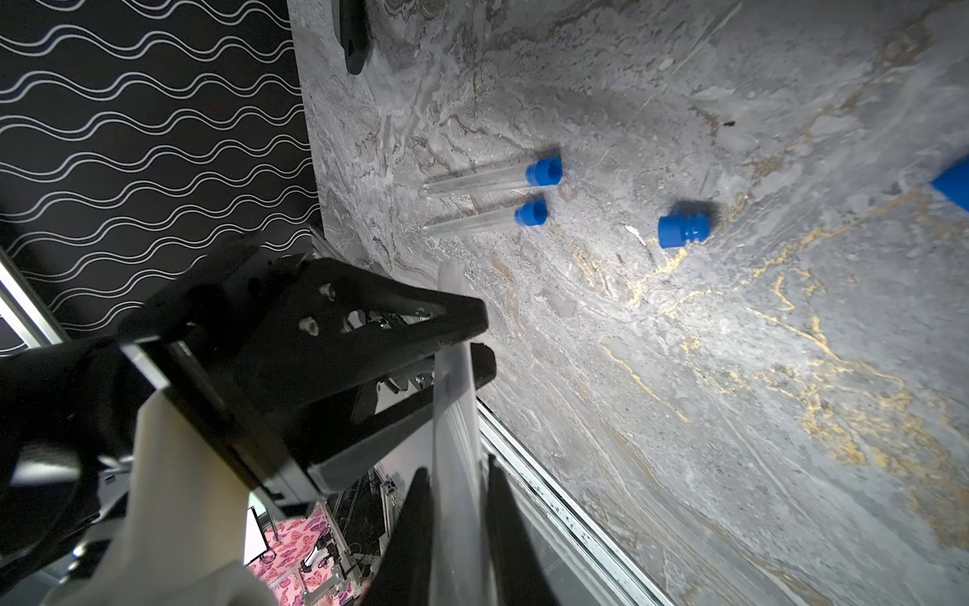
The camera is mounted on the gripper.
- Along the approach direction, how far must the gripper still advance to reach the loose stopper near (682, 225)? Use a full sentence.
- The axial distance from the jaws to the loose stopper near (682, 225) is 10.3 cm.
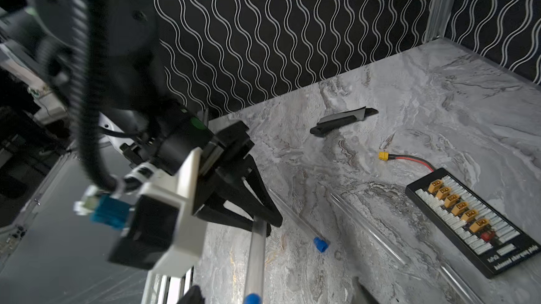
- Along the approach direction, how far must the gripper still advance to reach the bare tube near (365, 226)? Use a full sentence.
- The axial distance from the jaws to the bare tube near (365, 226) is 20.0 cm.
